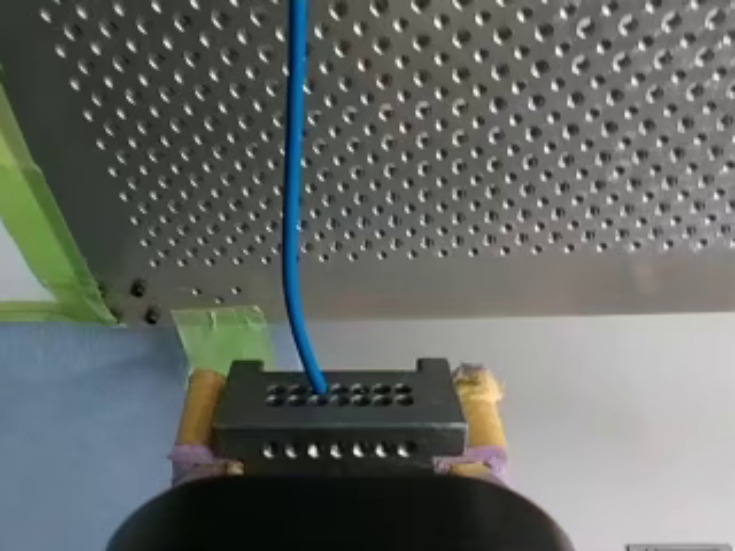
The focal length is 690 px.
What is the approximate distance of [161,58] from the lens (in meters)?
0.367

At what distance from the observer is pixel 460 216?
443 millimetres

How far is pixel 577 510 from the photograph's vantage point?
2.393 ft

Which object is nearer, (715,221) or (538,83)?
(538,83)

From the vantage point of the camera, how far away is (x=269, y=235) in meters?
0.452

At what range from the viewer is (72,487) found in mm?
667

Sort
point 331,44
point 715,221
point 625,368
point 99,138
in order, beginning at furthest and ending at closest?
1. point 625,368
2. point 715,221
3. point 99,138
4. point 331,44

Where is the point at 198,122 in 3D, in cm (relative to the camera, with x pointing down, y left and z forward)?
(-8.7, 9.6, 39.3)

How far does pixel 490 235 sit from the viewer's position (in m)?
0.449

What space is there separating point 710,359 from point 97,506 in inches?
22.80

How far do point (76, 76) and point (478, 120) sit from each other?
22.2 cm

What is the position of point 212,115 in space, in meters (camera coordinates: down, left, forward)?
(-0.090, 0.088, 0.389)

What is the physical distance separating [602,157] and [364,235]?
5.88 inches

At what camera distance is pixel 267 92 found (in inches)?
14.85

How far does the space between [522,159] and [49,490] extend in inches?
22.00

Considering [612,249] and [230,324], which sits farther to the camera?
[230,324]

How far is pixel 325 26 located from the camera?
0.350m

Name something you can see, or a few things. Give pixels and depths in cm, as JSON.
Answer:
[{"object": "perforated metal table", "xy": [534, 138], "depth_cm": 39.5}]
